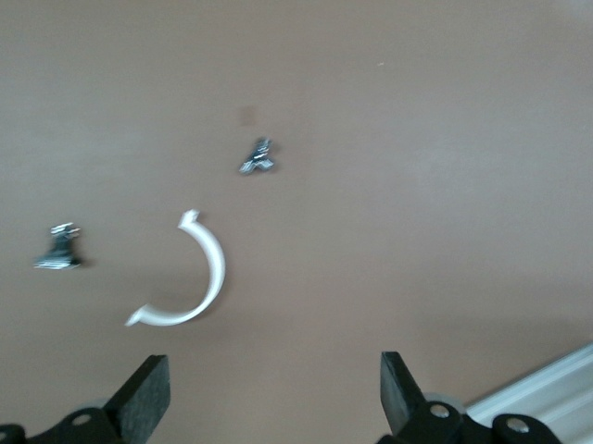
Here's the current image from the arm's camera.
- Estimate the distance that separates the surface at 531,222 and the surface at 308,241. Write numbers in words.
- thirty-five centimetres
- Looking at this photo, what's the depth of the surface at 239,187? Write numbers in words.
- fifty-five centimetres
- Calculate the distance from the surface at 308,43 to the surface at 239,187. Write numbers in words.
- twenty-four centimetres
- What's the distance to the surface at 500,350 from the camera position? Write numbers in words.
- fifty-six centimetres
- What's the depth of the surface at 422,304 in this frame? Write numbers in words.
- fifty-six centimetres
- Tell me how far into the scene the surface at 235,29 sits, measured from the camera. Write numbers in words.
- fifty-four centimetres
